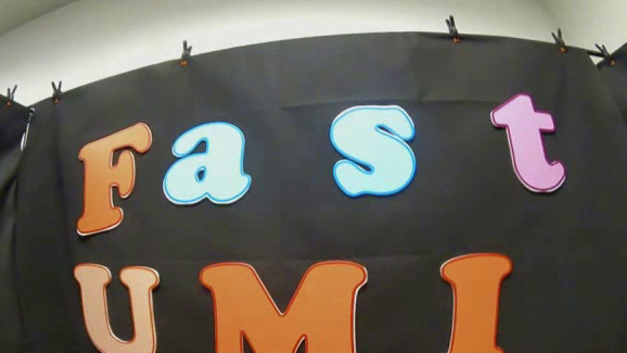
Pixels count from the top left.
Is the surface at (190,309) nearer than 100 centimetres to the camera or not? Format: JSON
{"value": true}
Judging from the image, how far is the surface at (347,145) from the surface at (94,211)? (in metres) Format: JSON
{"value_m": 0.691}
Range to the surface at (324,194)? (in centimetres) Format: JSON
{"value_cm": 74.3}
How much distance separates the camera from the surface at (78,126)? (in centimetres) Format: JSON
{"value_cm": 96.6}
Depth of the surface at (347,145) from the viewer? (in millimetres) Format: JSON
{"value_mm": 777}
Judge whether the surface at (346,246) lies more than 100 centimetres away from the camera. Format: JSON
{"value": false}
